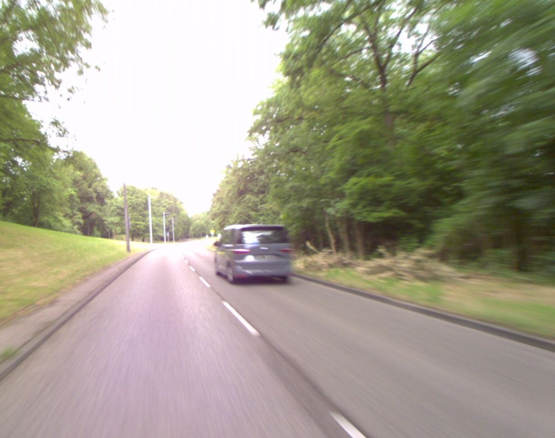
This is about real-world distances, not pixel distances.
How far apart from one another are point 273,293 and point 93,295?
5.17m

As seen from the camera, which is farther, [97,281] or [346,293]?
[97,281]

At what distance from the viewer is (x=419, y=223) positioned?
666 inches

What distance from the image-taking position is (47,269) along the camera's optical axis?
1433cm

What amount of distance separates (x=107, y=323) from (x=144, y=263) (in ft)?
58.2

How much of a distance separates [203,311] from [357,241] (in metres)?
12.9

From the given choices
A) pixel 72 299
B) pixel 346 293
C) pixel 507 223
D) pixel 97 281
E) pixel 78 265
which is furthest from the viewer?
pixel 78 265

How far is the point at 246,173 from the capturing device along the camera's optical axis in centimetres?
3544

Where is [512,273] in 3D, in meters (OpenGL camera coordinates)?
(5.44, -1.40, -12.08)

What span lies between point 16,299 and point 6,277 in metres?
2.96

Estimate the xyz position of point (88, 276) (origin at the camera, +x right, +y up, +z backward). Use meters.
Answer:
(-7.69, -2.31, -15.17)

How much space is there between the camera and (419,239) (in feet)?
56.4

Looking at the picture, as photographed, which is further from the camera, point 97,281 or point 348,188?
point 348,188

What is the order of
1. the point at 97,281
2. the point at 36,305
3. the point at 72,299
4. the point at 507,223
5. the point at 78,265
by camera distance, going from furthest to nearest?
1. the point at 78,265
2. the point at 97,281
3. the point at 507,223
4. the point at 72,299
5. the point at 36,305

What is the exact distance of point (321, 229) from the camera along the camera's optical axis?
2097cm

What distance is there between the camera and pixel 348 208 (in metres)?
17.8

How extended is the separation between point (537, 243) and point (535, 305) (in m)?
3.44

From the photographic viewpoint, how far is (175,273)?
17764 millimetres

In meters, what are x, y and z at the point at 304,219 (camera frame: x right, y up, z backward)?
(1.22, -0.07, -25.72)

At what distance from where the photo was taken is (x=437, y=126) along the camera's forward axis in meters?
18.7

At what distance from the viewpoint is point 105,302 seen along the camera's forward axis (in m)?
9.92

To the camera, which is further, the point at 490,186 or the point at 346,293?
the point at 490,186

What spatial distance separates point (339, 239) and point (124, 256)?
53.7 ft
